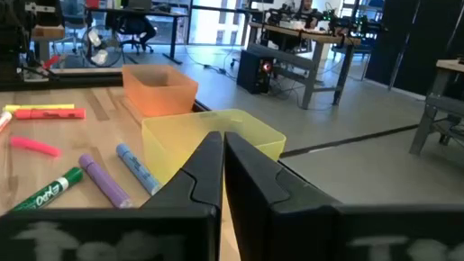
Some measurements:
the purple marker located at <114, 193> L/R of the jaws = Left.
end effector aim correction toward the green-and-white marker located at <52, 190> = Left: 182 millimetres, down: 165 millimetres.
the pink marker located at <20, 142> left-right relation to gripper = Left.
camera-to-green-and-white marker located at <52, 190> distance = 338 millimetres.
the purple marker located at <114, 193> up/down from approach axis (gripper frame) = Down: 173 millimetres.
